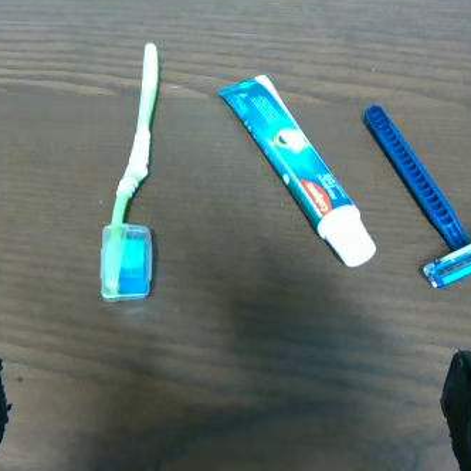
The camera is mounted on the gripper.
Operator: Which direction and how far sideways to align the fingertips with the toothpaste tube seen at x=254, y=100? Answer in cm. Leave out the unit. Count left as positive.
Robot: -2.4
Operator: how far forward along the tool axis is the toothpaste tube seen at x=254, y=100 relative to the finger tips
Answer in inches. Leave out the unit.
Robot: 7.9
